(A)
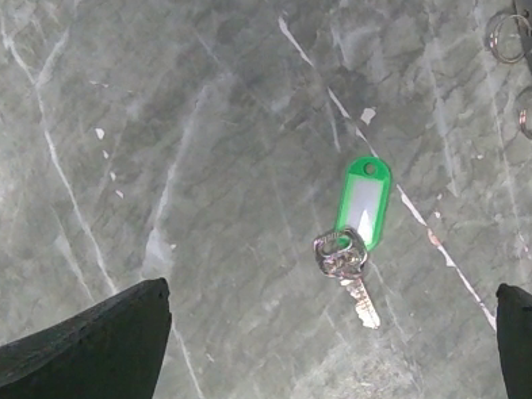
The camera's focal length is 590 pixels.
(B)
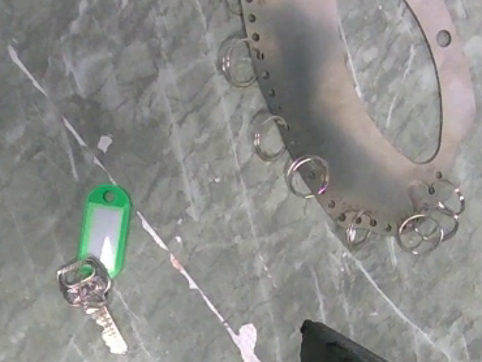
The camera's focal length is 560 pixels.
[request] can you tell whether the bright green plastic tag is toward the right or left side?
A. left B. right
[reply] A
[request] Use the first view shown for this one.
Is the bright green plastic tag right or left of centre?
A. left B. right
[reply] B
